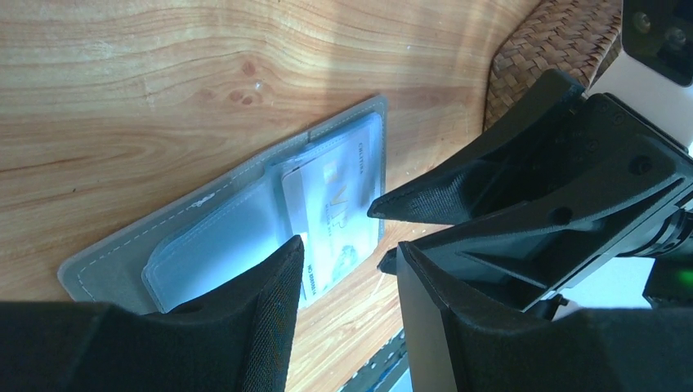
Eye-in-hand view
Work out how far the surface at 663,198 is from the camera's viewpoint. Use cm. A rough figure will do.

That's 14 cm.

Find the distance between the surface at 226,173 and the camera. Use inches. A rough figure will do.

Looks like 5 in.

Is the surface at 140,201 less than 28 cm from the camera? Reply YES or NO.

YES

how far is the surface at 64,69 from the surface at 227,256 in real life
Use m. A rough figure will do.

Around 0.08 m, point to point.

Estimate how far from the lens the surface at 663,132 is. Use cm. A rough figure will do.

About 15 cm.

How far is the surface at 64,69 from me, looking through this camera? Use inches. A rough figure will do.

That's 3 in.

